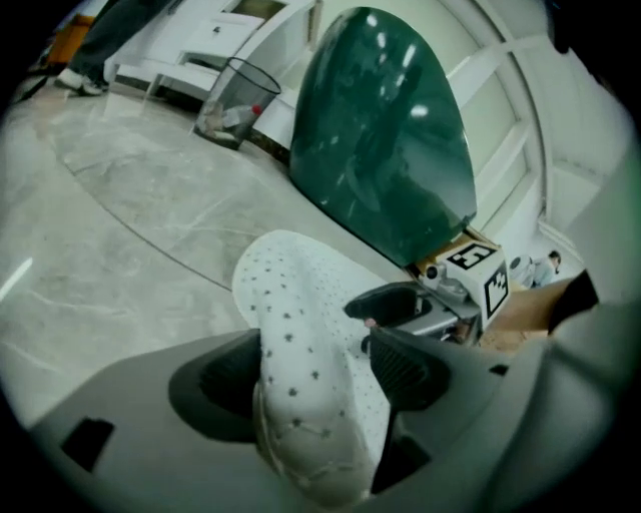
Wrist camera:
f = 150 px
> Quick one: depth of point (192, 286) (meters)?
0.091 meters.
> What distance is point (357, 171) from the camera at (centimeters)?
42.8 centimeters.
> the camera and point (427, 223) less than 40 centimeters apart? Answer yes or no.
No.
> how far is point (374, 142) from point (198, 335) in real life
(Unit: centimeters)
52.5 centimeters.
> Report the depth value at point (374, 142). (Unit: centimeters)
36.1 centimeters.
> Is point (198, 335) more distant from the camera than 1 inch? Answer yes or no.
Yes.
